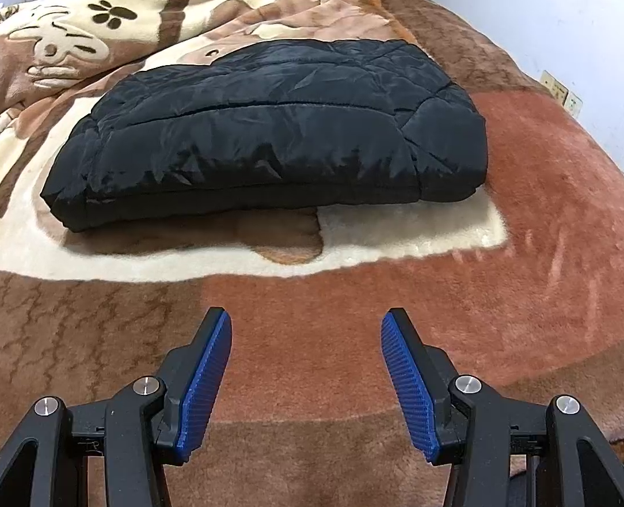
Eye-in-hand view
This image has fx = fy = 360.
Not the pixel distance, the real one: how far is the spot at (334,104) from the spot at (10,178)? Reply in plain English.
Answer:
The distance from the spot at (334,104) to the spot at (10,178) is 22.2 inches.
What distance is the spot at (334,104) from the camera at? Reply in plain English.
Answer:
Looking through the camera, the spot at (334,104) is about 12.4 inches away.
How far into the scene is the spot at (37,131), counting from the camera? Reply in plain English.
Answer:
The z-distance from the camera to the spot at (37,131) is 20.4 inches.
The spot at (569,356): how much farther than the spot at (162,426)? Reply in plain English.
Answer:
Subtracting the depth of the spot at (162,426) from that of the spot at (569,356) gives 6.7 inches.
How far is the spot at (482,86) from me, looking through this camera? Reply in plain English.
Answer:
By my estimate, the spot at (482,86) is 18.6 inches from the camera.
